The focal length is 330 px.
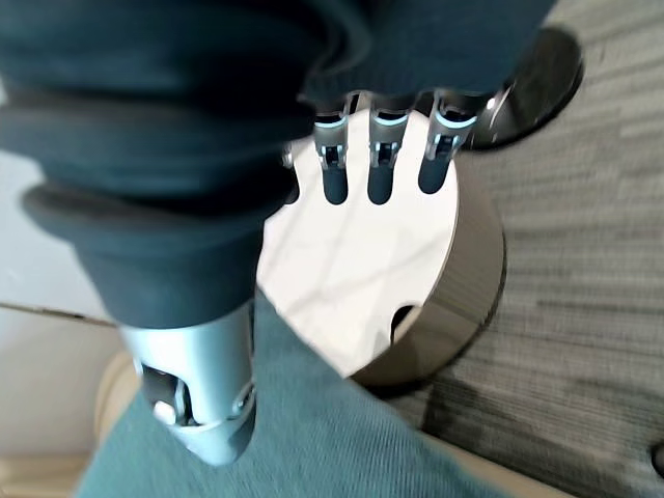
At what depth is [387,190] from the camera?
0.196 m

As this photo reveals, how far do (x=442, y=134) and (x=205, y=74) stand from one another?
127 millimetres

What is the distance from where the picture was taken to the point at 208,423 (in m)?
0.073

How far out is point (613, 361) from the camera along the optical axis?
1.720 feet

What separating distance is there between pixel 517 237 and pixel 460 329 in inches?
9.93

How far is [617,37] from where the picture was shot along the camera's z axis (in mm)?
672

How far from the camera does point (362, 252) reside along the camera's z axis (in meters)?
0.584

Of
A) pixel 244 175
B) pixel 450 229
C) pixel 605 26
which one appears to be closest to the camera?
pixel 244 175

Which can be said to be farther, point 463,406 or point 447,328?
point 463,406

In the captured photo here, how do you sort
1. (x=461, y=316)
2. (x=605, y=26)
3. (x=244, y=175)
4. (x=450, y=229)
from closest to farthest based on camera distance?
(x=244, y=175)
(x=450, y=229)
(x=461, y=316)
(x=605, y=26)

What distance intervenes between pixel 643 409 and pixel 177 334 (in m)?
0.696

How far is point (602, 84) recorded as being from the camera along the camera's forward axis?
66.6cm

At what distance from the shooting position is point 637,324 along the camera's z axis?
1.701 feet

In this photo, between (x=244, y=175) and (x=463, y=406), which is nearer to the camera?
(x=244, y=175)

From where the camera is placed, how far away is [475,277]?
0.559 m

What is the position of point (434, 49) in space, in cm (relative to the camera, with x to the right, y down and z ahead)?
(2.3, -4.4, 6.7)

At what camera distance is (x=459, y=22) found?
60 millimetres

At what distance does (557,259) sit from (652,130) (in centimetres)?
28.4

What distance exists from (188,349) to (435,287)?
0.456 meters

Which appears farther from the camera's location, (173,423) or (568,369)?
(568,369)

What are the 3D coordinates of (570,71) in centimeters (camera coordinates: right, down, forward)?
(53.5, -41.1, 69.5)

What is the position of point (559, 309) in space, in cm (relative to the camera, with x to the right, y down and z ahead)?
(43.4, 8.2, 59.2)

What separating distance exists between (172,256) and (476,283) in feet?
1.943
